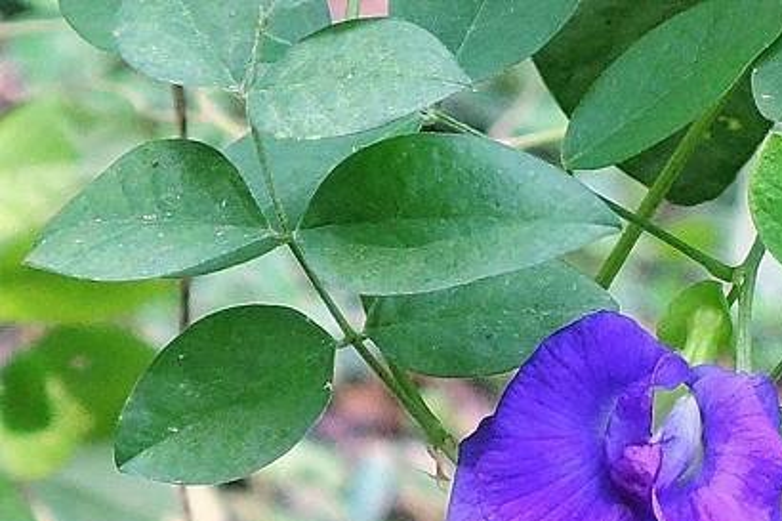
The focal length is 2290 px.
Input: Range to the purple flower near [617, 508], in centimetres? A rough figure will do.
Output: 28 cm
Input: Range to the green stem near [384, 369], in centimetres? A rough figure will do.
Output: 32 cm
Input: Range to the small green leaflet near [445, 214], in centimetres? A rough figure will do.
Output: 28 cm
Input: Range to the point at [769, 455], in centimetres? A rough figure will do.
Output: 26 cm
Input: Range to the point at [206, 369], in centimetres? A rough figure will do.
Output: 29 cm
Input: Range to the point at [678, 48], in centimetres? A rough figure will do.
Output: 30 cm
